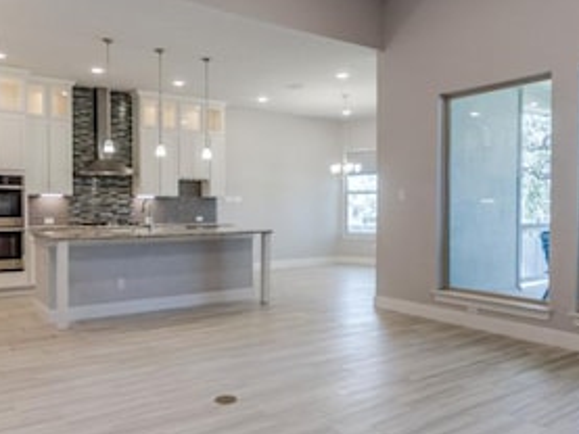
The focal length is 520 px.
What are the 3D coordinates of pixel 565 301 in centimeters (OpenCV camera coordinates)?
(236, 73, 465)

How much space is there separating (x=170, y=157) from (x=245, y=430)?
20.8 ft

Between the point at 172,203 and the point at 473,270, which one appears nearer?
the point at 473,270

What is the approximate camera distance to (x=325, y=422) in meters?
2.95

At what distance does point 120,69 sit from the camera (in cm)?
704

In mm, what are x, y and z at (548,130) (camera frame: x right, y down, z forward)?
(2338, -792, 4872)

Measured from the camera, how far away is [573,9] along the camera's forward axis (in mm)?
4522

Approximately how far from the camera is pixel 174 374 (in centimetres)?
371

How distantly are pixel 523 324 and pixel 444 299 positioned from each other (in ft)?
2.76

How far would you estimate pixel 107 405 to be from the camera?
10.2 feet

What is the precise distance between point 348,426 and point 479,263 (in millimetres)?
3243

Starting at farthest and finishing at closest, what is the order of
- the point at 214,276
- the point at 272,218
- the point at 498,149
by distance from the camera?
the point at 272,218
the point at 214,276
the point at 498,149

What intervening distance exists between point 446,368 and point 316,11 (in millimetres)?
3768

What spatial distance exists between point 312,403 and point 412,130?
3629 millimetres

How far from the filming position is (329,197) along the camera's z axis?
37.7 feet

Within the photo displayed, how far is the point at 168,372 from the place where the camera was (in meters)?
3.75

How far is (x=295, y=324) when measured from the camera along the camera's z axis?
213 inches

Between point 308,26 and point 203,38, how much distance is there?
1168 mm

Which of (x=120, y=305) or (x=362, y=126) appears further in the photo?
(x=362, y=126)

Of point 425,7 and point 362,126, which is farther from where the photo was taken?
point 362,126

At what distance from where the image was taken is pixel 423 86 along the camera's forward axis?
5.76 meters

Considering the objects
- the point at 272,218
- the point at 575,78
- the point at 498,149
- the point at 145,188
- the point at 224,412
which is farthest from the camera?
the point at 272,218

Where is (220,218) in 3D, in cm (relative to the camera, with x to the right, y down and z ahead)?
(-136, 2, 975)
